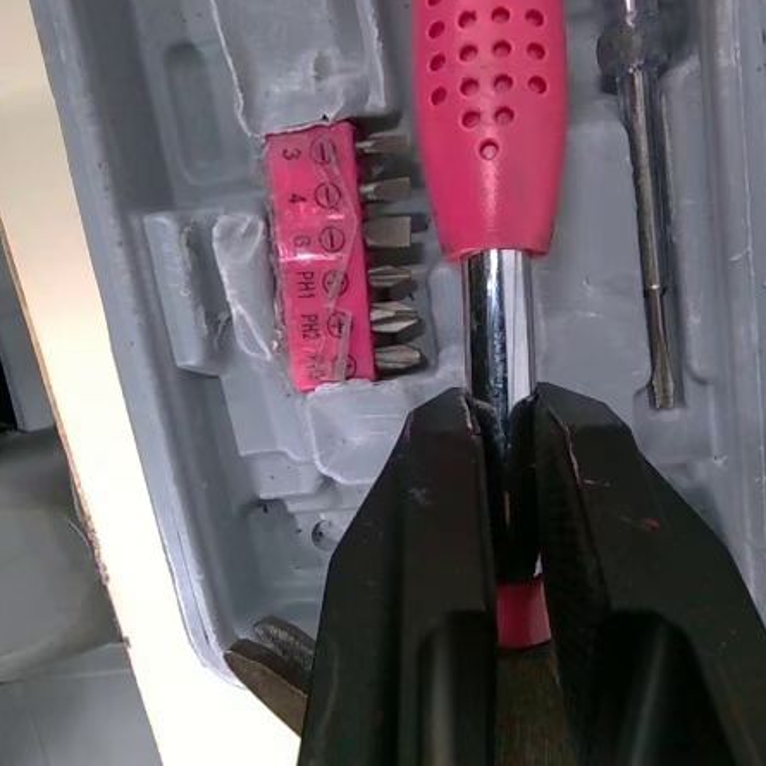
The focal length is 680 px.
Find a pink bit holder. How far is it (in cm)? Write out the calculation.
Position in the image: (326, 293)
Edge pixels: (308, 127), (332, 381)
Apparent size = √((332 - 308)² + (381 - 127)²) = 255 px
Physical size ≈ 4.6 cm
Distance from the camera = focal length · physical size / apparent size = 680 · 4.6 / 255 = 12.3 cm
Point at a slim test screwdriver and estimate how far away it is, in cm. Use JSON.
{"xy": [646, 162], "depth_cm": 11.7}
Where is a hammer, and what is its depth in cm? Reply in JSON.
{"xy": [481, 95], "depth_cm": 9.2}
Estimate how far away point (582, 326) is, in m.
0.123
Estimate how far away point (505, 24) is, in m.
0.091
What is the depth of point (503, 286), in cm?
9.4
